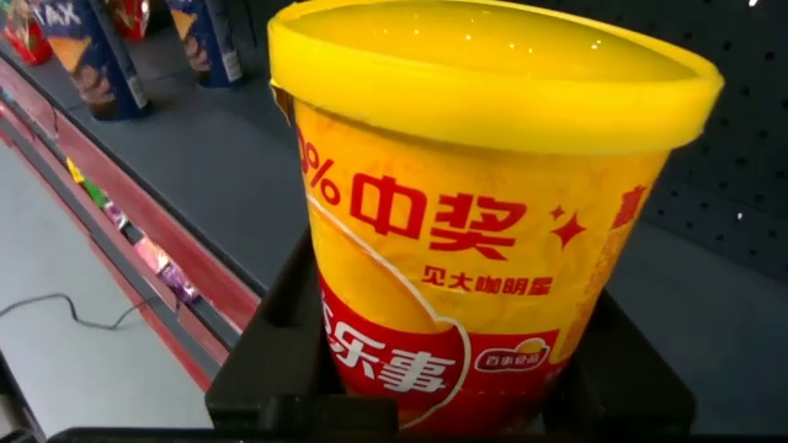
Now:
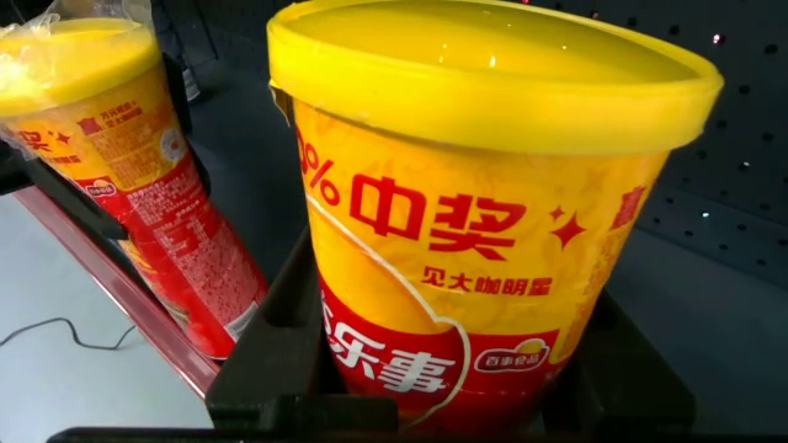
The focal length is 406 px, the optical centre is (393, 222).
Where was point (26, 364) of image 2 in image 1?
[23, 338]
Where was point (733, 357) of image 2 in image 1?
[724, 328]
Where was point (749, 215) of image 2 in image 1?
[744, 207]
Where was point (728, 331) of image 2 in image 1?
[721, 308]
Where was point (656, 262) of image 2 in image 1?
[659, 248]
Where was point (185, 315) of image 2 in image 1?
moved
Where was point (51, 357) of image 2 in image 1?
[48, 333]
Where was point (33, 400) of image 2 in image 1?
[28, 374]
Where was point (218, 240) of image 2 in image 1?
moved
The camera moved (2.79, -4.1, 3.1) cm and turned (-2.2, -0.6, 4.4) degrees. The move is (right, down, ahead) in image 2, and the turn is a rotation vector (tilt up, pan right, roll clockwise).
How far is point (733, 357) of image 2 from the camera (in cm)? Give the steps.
Match in image 1: (724, 328)
Lens distortion: small
Corrected for the turn = (724, 328) rotated by (2.2, 0.6, -4.4) degrees = (735, 287)
Shift in y = 287 - 357 = -70 px
Pixels from centre = 287 - 222 = 65 px
Depth = (focal length · move down - pixels from centre · move ahead) / shift = (406 · (-4.1) - 65 · 3.1) / (-70) = (-1664.6 - 201.5) / (-70) = -1866.1 / (-70) = 26.7 cm
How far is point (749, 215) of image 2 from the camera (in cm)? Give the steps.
Match in image 1: (744, 207)
Lens distortion: small
Corrected for the turn = (744, 207) rotated by (2.2, 0.6, -4.4) degrees = (750, 164)
Shift in y = 164 - 215 = -51 px
Pixels from centre = 164 - 222 = -58 px
Depth = (focal length · move down - pixels from centre · move ahead) / shift = (406 · (-4.1) - (-58) · 3.1) / (-51) = (-1664.6 - (-179.8)) / (-51) = -1484.8 / (-51) = 29.1 cm
